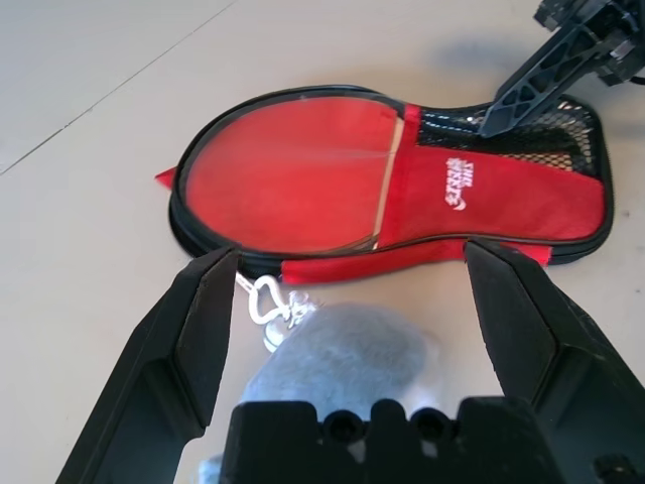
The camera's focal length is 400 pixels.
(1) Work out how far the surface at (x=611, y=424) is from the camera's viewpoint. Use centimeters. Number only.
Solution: 6.6
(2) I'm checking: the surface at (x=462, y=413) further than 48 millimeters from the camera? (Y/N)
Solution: Y
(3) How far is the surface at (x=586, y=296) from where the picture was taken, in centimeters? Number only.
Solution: 21.0
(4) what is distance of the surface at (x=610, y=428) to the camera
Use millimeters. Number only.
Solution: 66
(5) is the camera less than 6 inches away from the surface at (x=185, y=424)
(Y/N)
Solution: Y
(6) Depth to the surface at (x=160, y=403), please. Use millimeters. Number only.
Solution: 80
